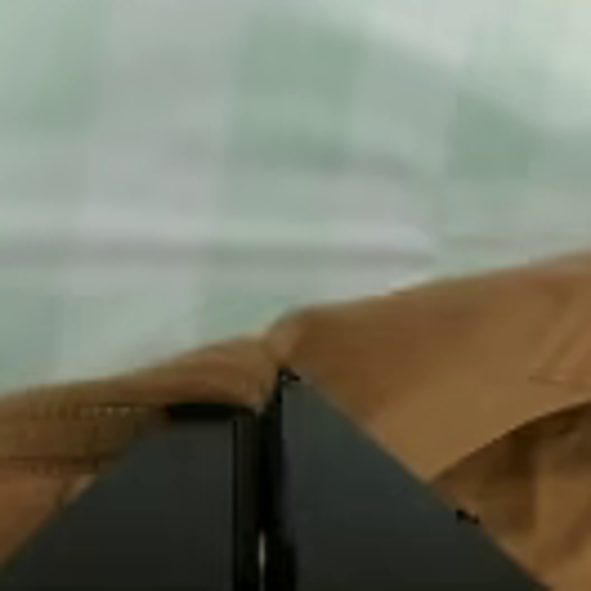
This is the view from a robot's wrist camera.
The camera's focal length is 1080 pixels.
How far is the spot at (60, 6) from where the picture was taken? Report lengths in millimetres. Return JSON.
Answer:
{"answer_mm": 243}
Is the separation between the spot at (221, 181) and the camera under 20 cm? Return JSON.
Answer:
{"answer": false}
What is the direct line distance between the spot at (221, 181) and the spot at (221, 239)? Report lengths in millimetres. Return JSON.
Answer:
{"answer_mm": 16}
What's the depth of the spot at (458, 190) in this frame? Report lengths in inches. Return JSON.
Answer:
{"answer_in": 12.9}
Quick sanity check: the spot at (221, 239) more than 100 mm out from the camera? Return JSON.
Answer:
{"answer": true}
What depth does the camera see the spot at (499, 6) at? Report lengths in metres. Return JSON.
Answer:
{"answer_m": 0.315}
